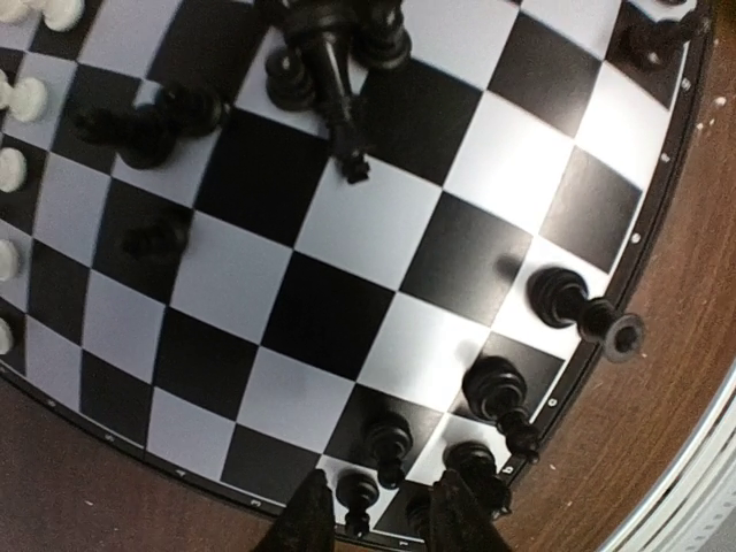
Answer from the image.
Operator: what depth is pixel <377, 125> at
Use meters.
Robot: 0.099
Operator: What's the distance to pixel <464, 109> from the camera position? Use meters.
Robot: 0.098
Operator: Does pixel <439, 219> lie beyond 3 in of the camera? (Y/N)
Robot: Y
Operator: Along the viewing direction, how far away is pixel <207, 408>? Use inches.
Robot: 4.7
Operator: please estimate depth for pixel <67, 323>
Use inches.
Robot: 4.3
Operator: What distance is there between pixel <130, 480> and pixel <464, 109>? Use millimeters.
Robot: 208
